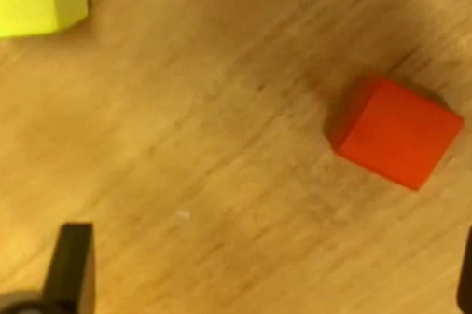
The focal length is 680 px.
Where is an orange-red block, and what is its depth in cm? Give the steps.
Position in the image: (394, 133)
Edge pixels: (346, 109), (443, 155)
Apparent span = sqrt((443 - 346)^2 + (155 - 109)^2) = 107 px
Real span: about 3.4 cm
Depth = focal length * real span / apparent span = 680 * 3.4 / 107 = 21.6 cm
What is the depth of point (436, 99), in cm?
23.3
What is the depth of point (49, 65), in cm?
23.5
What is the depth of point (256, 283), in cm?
26.5
